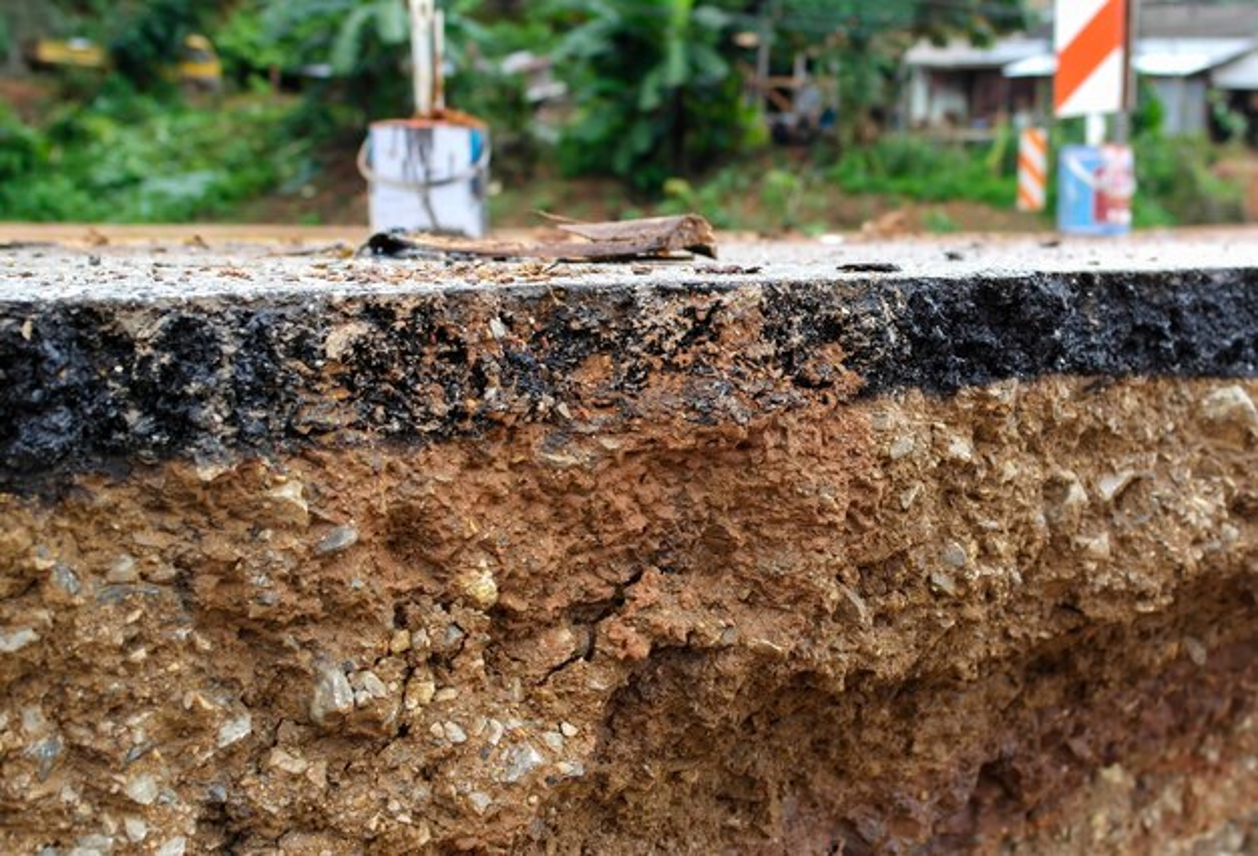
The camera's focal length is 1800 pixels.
For the white bucket near (427, 175) versus the point at (284, 684), closer to the camera is the point at (284, 684).
The point at (710, 684) is at a depth of 2.9 m.
The distance of the point at (710, 684) from the white bucket near (427, 175) is about 1.8 m.
The z-distance from the camera to the point at (1180, 302) is 3.1 m.
Along the camera's viewing axis, the point at (290, 420) is 2.7 m out.
